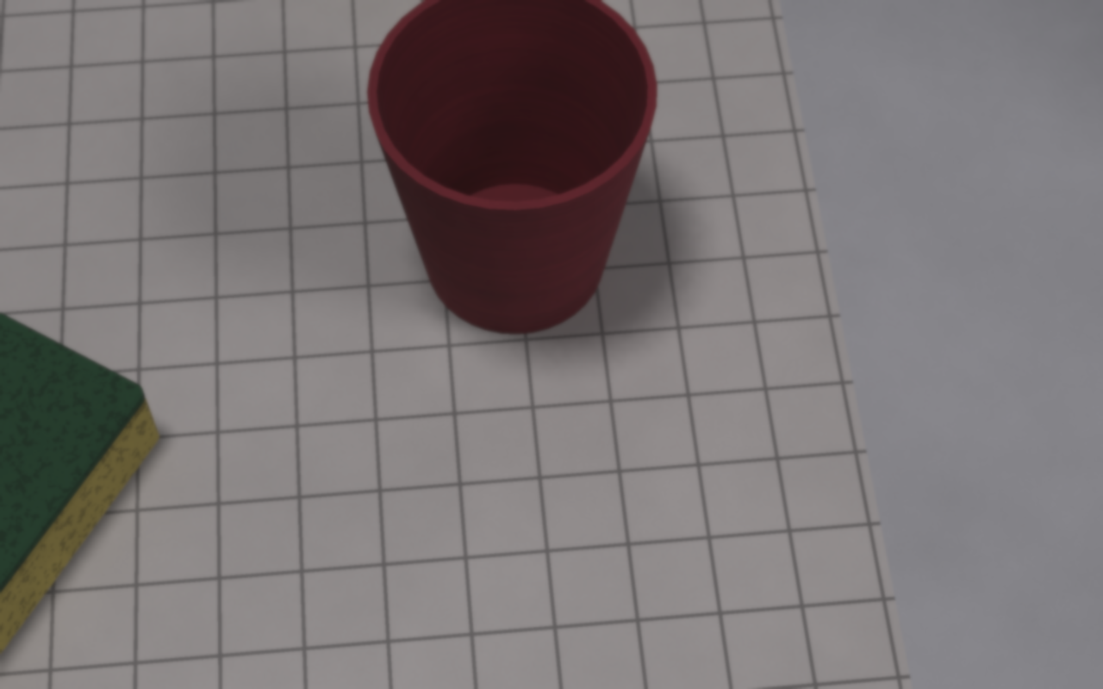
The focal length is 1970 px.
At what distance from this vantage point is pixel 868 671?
608 mm

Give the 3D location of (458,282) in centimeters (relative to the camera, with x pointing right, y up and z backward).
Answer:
(-3.0, 2.0, -63.8)

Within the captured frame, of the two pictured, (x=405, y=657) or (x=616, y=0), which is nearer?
(x=405, y=657)

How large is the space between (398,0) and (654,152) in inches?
4.60

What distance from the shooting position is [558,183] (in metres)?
0.686

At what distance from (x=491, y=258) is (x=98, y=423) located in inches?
5.21

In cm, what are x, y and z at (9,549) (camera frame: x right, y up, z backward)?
(-16.3, -6.1, -58.9)

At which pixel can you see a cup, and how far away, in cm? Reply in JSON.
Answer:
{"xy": [513, 139], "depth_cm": 67.5}

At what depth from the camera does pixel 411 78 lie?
2.055 feet

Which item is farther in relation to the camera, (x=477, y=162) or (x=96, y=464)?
(x=477, y=162)

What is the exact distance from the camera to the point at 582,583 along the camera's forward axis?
2.039ft

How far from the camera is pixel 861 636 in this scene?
61.3 cm

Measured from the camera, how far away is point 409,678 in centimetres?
60.5

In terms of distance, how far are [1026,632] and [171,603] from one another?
0.881ft

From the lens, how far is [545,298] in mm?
642

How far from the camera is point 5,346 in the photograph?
624 millimetres

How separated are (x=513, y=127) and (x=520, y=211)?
0.324 feet
